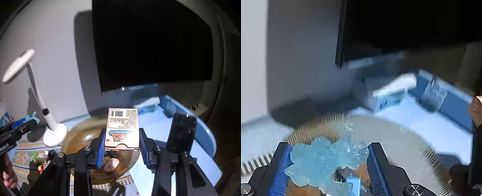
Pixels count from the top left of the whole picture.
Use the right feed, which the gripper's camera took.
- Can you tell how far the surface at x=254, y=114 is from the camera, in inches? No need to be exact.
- Approximately 16in.
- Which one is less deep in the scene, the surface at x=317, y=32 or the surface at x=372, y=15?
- The surface at x=372, y=15 is nearer.
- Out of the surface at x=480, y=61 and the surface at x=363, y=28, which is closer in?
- It looks like the surface at x=363, y=28 is nearer.
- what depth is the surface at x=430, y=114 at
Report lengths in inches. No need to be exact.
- I'd estimate 23in.
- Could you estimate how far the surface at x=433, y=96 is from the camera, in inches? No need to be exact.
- About 23in from the camera.
